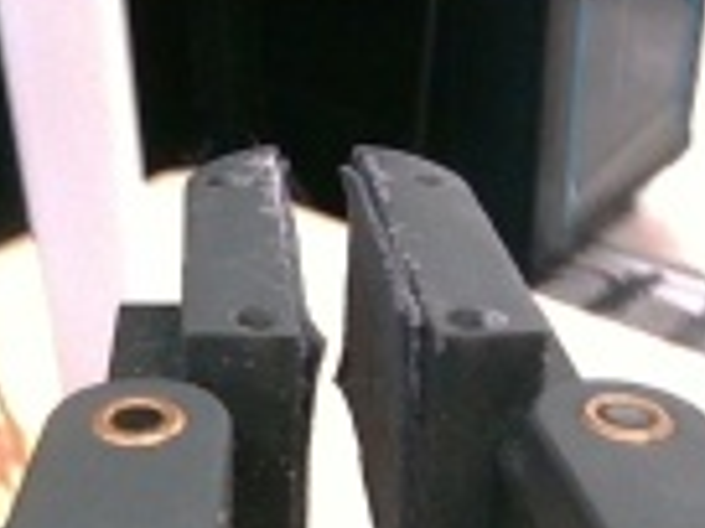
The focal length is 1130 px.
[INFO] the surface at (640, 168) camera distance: 83.9 in
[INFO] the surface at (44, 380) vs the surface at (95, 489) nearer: the surface at (95, 489)
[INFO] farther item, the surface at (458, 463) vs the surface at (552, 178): the surface at (552, 178)
